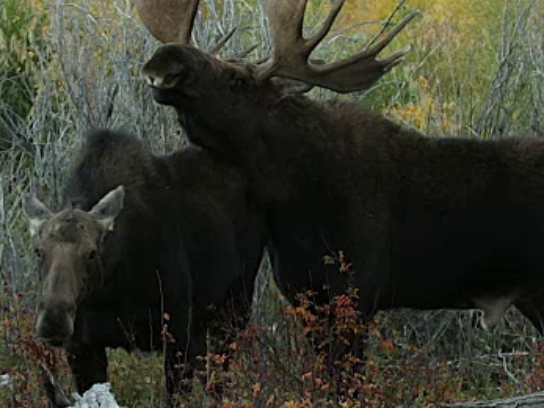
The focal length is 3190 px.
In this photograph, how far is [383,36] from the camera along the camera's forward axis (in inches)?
653

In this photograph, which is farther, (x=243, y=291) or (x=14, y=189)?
(x=14, y=189)

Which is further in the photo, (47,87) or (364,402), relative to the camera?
(47,87)

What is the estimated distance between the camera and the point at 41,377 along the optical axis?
531 inches

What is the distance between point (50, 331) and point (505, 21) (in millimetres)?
6622

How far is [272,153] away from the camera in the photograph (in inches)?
597

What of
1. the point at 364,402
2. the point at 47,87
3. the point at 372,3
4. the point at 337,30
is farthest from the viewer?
the point at 372,3

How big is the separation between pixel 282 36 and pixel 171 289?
2.08 m

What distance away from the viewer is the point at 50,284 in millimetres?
12784

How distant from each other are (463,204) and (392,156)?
416 mm

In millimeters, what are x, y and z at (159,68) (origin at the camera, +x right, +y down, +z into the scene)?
(-515, -619, 14583)

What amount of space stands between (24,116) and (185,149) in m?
9.30

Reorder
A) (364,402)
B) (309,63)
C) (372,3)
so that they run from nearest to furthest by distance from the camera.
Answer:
(364,402) → (309,63) → (372,3)

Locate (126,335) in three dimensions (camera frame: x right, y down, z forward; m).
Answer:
(-0.63, 0.57, 13.82)

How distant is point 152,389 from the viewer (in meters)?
15.0

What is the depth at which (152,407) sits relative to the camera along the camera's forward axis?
14.8 metres

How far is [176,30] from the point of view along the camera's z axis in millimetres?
16636

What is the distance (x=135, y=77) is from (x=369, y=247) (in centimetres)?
421

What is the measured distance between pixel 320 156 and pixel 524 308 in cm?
130

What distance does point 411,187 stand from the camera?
15.3 m

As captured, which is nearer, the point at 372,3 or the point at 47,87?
the point at 47,87

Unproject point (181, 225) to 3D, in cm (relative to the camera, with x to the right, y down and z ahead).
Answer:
(-42, 10, 1459)

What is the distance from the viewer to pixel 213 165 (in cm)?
1520
